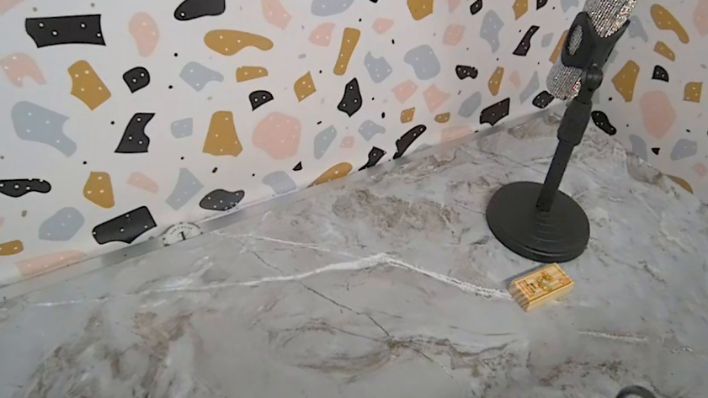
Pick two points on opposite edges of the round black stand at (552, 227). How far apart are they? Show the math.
Actual size ~ 11.2 cm
Edges: (488, 203), (587, 241)
Size in the image = sqrt((587 - 488)**2 + (241 - 203)**2) = 106 px
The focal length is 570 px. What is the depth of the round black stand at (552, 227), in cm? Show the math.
Depth = focal length * actual size / size in the image = 570 * 11.2 / 106 = 60.2 cm
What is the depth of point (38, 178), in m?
0.489
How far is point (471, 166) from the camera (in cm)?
70.5
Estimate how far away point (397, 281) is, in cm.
55.8
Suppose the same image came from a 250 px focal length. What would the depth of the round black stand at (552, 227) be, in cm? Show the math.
Depth = focal length * actual size / size in the image = 250 * 11.2 / 106 = 26.4 cm
